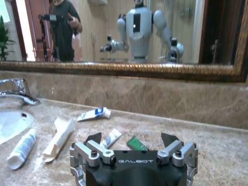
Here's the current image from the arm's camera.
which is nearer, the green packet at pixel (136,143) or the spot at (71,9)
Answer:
The green packet at pixel (136,143).
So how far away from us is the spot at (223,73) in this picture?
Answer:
43.9 cm.
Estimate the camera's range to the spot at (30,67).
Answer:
77.6 cm.
